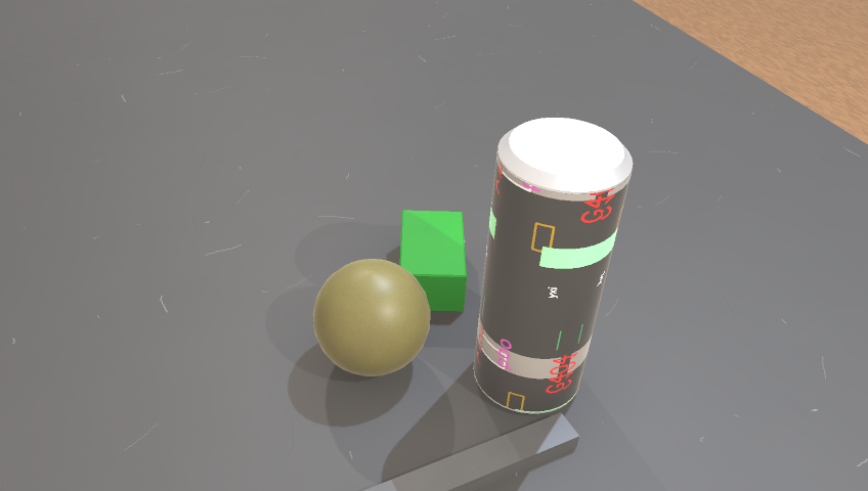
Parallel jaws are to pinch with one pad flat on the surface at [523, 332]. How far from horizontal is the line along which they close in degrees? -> About 0 degrees
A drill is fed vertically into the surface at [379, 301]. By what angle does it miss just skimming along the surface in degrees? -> About 56 degrees
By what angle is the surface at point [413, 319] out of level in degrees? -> About 62 degrees
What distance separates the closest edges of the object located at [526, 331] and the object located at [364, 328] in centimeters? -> About 2.3 cm
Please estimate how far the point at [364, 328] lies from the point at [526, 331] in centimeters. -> About 7.2 cm
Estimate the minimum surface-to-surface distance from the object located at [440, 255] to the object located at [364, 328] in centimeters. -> About 0.9 cm
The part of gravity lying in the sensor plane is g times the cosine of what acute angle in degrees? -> About 38 degrees
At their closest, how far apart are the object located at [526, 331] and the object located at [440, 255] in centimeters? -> About 2.8 cm
